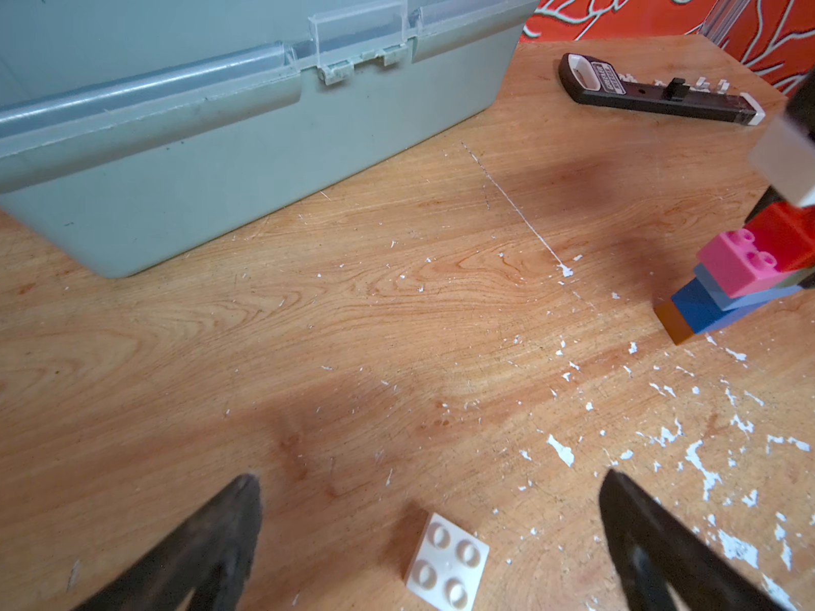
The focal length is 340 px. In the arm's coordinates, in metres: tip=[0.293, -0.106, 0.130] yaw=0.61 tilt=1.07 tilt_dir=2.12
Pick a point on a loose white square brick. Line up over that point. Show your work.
Loose white square brick: pixel (447, 563)
Going straight down, the gripper lands at: (401, 517)
Error right in the picture ≈ 0.022 m
Error up in the picture ≈ -0.019 m
Picture right, in the arm's axes = (cos(yaw), sin(yaw)) = (cos(0.61), sin(0.61)) = (0.820, 0.573)
Picture up, in the arm's axes = (-sin(yaw), cos(yaw)) = (-0.573, 0.820)
Move = error right · picture right + error up · picture up = 0.022 · (0.820, 0.573) + (-0.019) · (-0.573, 0.820) = (0.029, -0.003) m
New position = tip + move = (0.293, -0.106) + (0.029, -0.003) = (0.322, -0.109) m
Distance to move = √(0.029² + (-0.003)²) = 0.029 m
Already lined up (within 0.02 m)? 0.029 ≥ 0.02, so no
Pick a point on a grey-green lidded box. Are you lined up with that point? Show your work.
Grey-green lidded box: pixel (197, 133)
Going straight down, the gripper lands at: (401, 517)
Error right in the picture ≈ -0.128 m
Error up in the picture ≈ 0.168 m
Picture right, in the arm's axes = (cos(yaw), sin(yaw)) = (cos(0.61), sin(0.61)) = (0.820, 0.573)
Picture up, in the arm's axes = (-sin(yaw), cos(yaw)) = (-0.573, 0.820)
Move = error right · picture right + error up · picture up = -0.128 · (0.820, 0.573) + 0.168 · (-0.573, 0.820) = (-0.201, 0.064) m
New position = tip + move = (0.293, -0.106) + (-0.201, 0.064) = (0.092, -0.042) m
Distance to move = √((-0.201)² + 0.064²) = 0.211 m
Lined up (within 0.02 m)? 0.211 ≥ 0.02, so no
